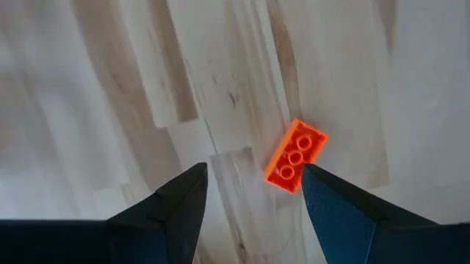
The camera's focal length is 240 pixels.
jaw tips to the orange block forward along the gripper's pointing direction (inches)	4.3
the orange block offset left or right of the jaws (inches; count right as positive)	2.0
